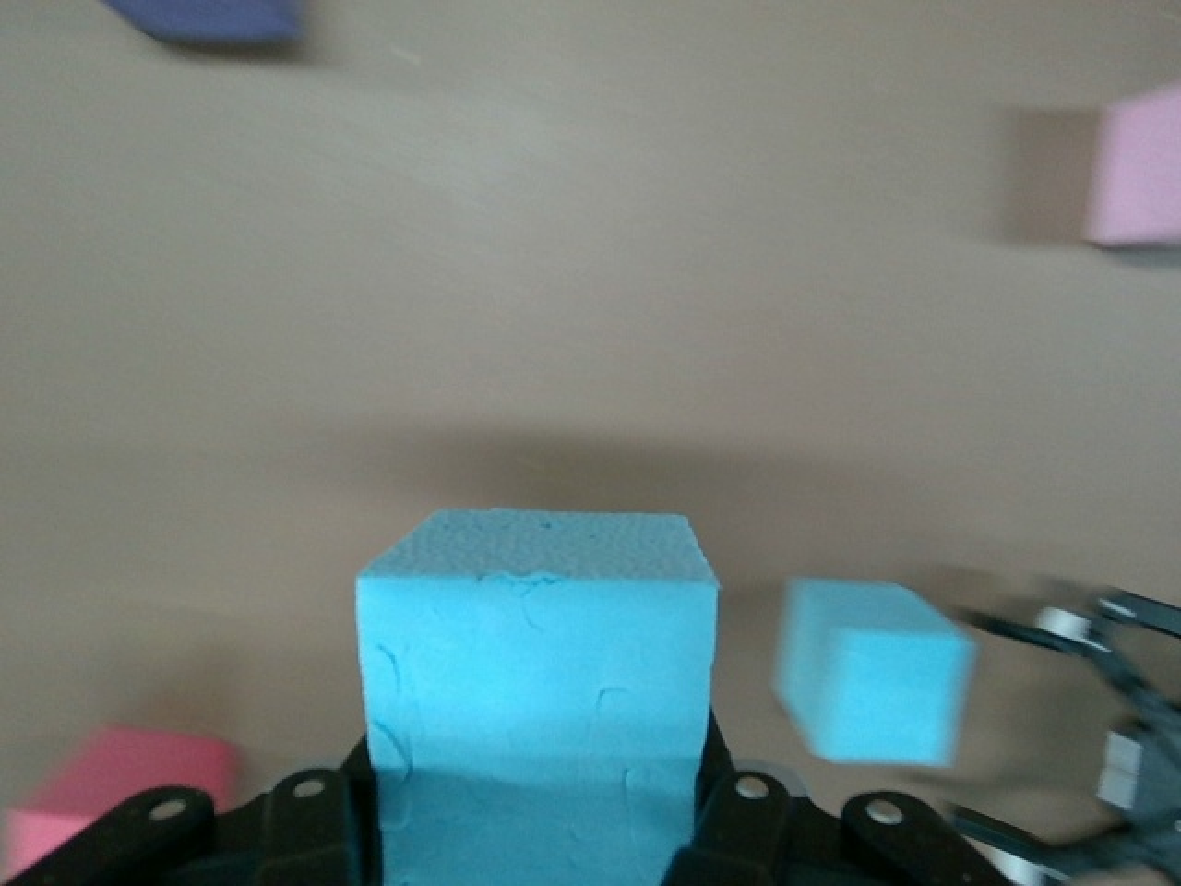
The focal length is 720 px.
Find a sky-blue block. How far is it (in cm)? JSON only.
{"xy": [871, 665], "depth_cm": 30.2}
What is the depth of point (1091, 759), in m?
0.397
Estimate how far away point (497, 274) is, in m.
0.316
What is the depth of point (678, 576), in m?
0.116
